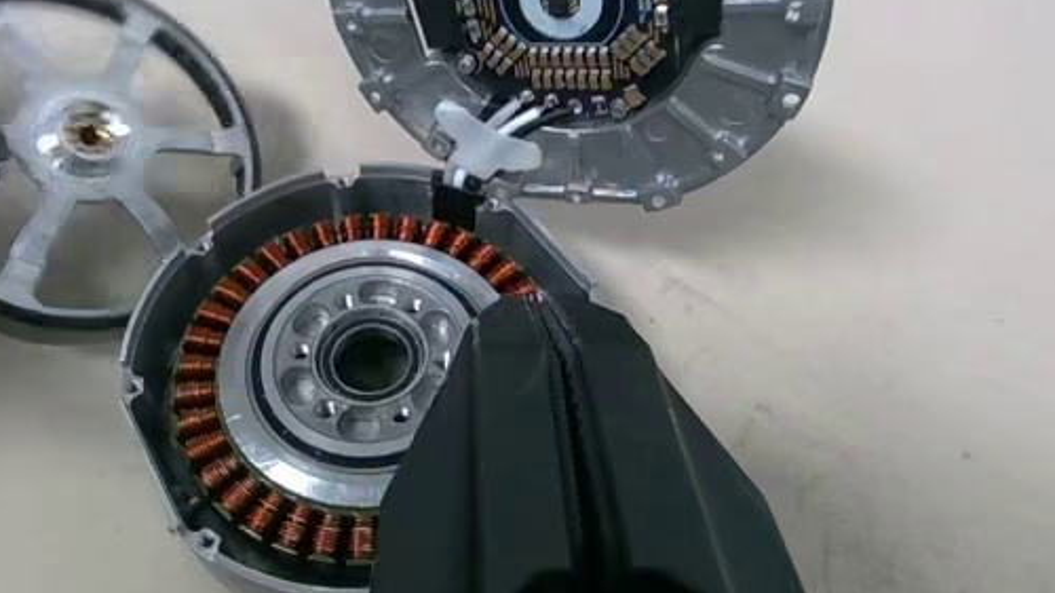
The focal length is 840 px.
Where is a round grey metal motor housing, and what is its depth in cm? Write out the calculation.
Pixel: (317, 416)
Endpoints: (192, 548), (440, 183)
Size in pixels = √((440 − 192)² + (548 − 183)²) = 441 px
Real size ≈ 9.1 cm
Distance = focal length × real size ÷ size in pixels = 840 × 9.1 ÷ 441 = 17.3 cm
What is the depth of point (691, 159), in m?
0.167
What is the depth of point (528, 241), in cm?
18.3
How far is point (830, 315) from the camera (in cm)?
20.1
